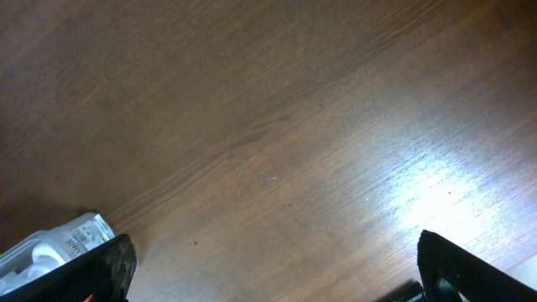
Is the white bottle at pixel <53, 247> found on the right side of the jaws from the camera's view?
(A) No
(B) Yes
(A)
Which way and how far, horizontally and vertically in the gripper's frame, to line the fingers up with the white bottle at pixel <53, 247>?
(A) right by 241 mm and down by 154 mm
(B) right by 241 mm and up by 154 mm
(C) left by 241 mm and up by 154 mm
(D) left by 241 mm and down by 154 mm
(D)
